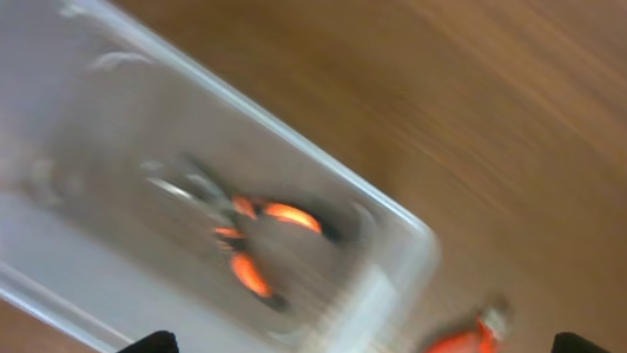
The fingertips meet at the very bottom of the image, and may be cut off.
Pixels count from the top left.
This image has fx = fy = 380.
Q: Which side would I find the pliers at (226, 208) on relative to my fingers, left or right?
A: left
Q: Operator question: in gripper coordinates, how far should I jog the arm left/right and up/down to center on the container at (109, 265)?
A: 228 mm left / 113 mm down
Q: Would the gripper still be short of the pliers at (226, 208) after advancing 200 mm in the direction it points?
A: yes
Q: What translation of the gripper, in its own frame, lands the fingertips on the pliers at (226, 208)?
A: 122 mm left / 67 mm down / 236 mm forward
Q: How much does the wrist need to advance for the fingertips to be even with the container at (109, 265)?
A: 215 mm
